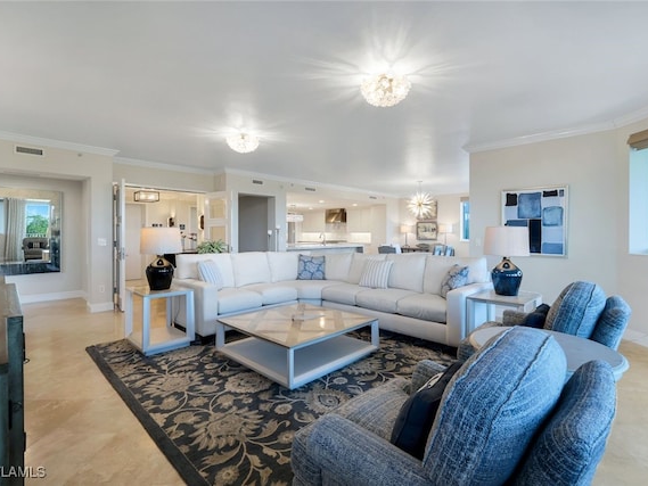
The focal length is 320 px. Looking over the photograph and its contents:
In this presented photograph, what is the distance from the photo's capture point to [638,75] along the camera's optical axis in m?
2.71

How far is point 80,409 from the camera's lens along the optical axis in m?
2.27

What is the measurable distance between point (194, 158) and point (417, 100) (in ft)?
13.4

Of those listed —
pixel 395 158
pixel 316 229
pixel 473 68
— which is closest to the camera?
pixel 473 68

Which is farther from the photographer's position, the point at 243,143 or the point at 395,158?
the point at 395,158

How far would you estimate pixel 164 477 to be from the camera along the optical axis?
5.33 ft

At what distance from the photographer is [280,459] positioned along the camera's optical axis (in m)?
1.73

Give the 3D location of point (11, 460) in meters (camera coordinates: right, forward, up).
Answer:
(-0.97, 1.03, -0.68)

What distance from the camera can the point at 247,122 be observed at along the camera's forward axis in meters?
3.94

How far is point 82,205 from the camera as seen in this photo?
6.05m

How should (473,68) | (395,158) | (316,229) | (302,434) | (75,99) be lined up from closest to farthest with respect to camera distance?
(302,434), (473,68), (75,99), (395,158), (316,229)

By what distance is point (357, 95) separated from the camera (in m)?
3.15

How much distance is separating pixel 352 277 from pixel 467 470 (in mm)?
4097

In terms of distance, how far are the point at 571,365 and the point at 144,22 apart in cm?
306

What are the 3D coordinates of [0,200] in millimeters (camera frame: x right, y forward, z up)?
(-5328, 5435, 697)

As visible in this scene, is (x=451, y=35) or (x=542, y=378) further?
(x=451, y=35)

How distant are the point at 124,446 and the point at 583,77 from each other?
14.4 ft

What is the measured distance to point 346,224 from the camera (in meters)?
12.3

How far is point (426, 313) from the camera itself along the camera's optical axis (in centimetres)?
340

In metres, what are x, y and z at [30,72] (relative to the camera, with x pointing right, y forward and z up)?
(-2.44, 2.74, 1.42)

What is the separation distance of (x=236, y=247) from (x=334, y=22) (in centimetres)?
499

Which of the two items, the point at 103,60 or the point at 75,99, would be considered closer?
the point at 103,60

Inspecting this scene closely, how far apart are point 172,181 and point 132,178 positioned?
0.67 meters
